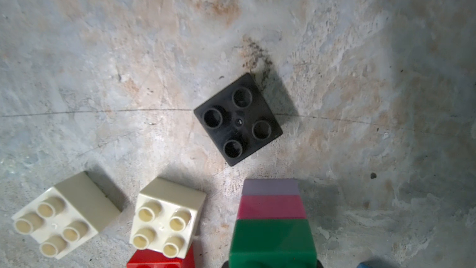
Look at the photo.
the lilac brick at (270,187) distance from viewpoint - 117 mm
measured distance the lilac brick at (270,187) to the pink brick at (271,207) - 19 mm
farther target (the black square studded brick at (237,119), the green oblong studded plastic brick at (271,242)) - the black square studded brick
